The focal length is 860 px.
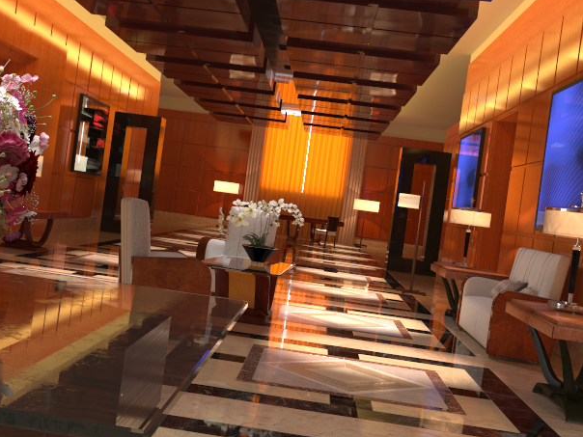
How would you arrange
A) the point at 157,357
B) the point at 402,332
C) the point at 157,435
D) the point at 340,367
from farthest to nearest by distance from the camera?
the point at 402,332 > the point at 340,367 > the point at 157,435 > the point at 157,357

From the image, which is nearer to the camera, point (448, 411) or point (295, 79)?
point (448, 411)

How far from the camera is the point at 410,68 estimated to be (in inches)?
501

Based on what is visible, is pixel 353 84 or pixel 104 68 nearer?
pixel 353 84

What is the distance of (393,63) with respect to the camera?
489 inches

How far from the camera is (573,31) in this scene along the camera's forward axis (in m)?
8.74

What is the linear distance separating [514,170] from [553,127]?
1797 millimetres

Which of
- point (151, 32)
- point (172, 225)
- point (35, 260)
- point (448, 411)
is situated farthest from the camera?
point (172, 225)

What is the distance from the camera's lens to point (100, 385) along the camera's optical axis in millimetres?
1343

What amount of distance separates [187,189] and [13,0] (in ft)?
57.3

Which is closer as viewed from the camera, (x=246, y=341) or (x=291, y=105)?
(x=246, y=341)

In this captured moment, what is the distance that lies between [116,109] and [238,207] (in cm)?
1105

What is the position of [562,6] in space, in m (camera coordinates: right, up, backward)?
(2.94, 2.31, -9.44)

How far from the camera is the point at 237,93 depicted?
719 inches

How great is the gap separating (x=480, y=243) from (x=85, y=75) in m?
7.84

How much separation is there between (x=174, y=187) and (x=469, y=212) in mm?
20327

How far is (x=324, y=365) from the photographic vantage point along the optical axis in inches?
233

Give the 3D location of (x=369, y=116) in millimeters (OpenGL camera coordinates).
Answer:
(1759, 2328, -19533)

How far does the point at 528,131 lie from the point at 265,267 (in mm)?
4280

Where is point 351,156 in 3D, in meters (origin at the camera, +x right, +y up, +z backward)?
(2.01, 2.07, -28.71)

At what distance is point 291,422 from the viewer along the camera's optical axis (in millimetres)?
4254

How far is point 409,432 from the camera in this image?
4.39 m

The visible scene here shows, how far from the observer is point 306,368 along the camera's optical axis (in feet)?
18.7
